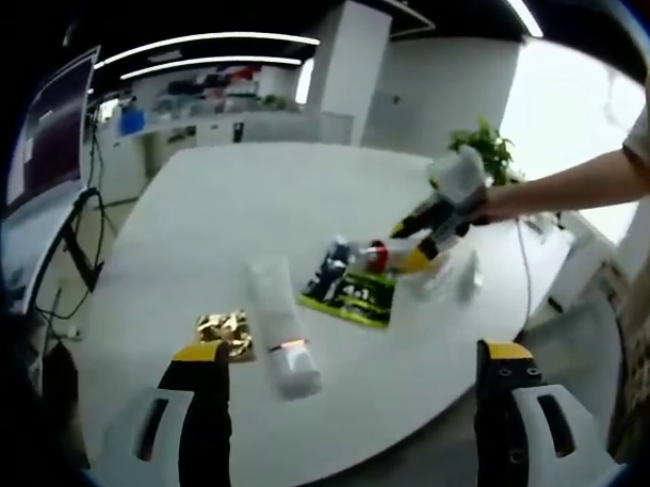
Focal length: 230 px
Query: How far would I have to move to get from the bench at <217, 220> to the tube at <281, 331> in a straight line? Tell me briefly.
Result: Roughly 28.8cm.
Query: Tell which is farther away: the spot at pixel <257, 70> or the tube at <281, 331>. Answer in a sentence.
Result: I'd go with the spot at pixel <257, 70>.
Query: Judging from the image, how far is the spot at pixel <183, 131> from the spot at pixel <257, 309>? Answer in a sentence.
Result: The distance is about 459.4cm.
